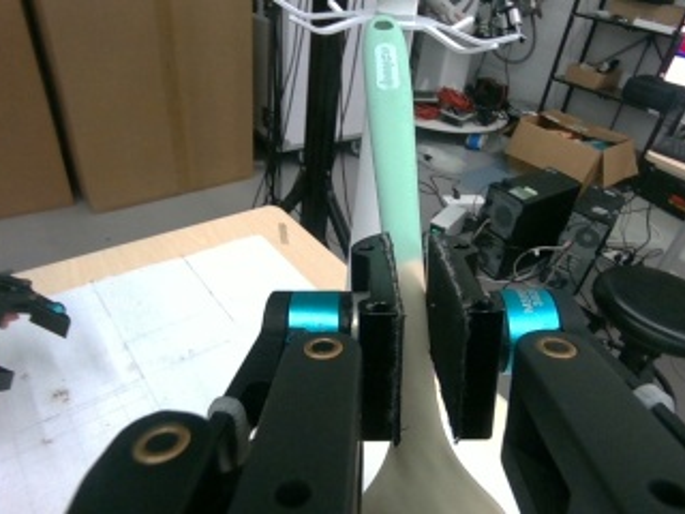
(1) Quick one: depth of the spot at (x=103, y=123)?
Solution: Around 176.9 cm.
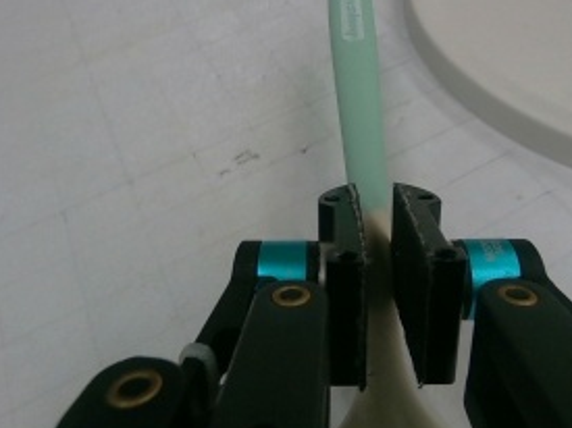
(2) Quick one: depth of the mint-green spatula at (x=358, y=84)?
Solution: Around 12.3 cm.
